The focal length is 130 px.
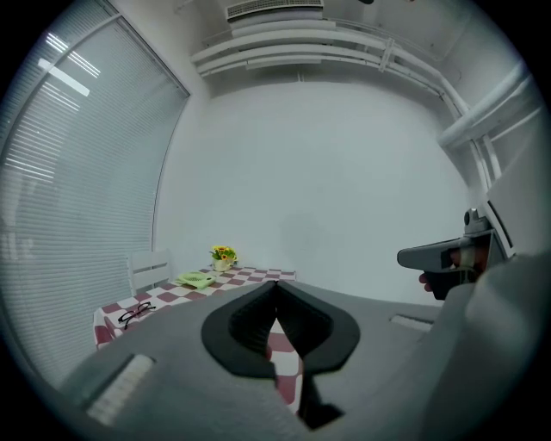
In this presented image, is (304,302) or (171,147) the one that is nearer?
(304,302)

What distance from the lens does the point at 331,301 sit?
0.070 meters

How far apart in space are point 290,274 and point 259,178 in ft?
2.265

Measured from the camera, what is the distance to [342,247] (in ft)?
2.647

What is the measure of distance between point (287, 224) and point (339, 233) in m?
0.361

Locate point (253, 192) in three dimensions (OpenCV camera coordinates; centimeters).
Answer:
(-15.4, -20.0, 91.5)

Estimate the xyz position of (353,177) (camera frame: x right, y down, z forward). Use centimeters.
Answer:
(56.5, -31.2, 82.8)

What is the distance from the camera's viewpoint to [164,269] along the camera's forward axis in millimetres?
798

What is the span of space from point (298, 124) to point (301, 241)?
93.3 cm

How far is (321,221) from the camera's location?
0.839 m

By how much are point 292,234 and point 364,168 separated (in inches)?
28.98

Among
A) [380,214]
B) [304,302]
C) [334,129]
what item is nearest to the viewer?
[304,302]

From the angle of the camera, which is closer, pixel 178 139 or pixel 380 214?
pixel 380 214

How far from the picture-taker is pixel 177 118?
81.9 cm

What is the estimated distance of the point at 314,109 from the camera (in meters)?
0.911

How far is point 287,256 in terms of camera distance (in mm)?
852

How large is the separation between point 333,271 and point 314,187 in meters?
0.593

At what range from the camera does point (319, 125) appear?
2.927 feet

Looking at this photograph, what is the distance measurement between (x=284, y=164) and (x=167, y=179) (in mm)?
938

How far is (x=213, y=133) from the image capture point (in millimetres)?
1026

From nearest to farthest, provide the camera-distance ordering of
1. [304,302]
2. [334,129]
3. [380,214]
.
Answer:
[304,302]
[380,214]
[334,129]

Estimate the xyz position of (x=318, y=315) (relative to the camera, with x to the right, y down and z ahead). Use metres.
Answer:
(0.024, 0.053, 0.061)

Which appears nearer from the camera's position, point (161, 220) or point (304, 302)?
point (304, 302)
